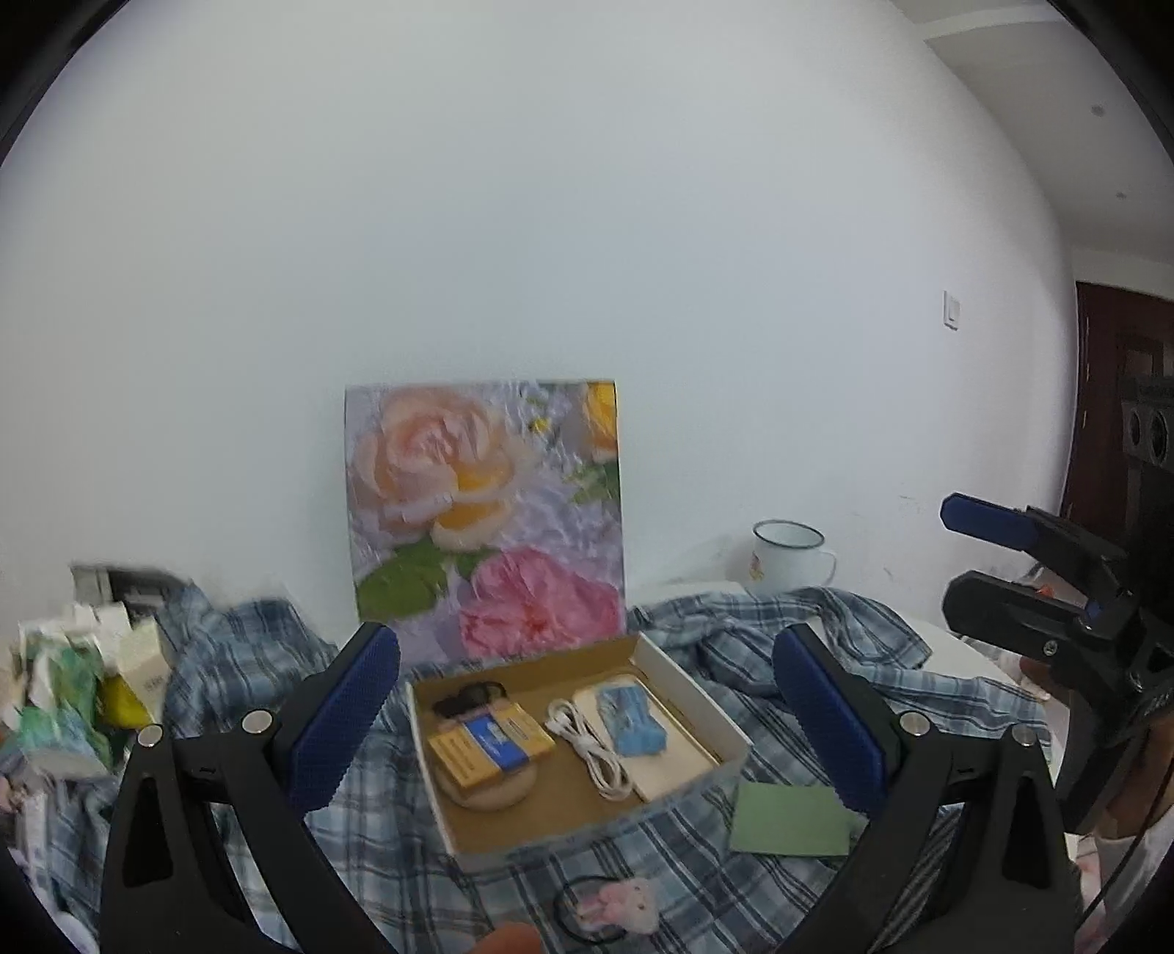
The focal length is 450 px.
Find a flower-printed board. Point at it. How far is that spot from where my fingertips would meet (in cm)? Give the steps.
Where the fingertips would meet: pixel (585, 613), depth ≈ 13.1 cm
Flower-printed board: pixel (483, 494), depth ≈ 46.1 cm
Forward = object depth - fingertip depth = 46.1 - 13.1 = 33.0 cm
Right of the fingertips ≈ -10.7 cm
Down from the fingertips ≈ -3.6 cm
Straight-line distance = √(forward² + right² + down²) = √(33.0² + (-10.7)² + (-3.6)²) = 34.9 cm
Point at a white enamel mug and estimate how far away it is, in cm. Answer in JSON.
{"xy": [789, 558], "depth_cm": 56.0}
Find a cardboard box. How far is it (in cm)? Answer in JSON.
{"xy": [564, 813], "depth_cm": 27.9}
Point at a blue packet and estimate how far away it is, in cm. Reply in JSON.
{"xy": [633, 730], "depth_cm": 32.9}
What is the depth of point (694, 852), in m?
0.241
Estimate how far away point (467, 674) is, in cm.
38.0
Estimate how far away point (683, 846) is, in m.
0.248
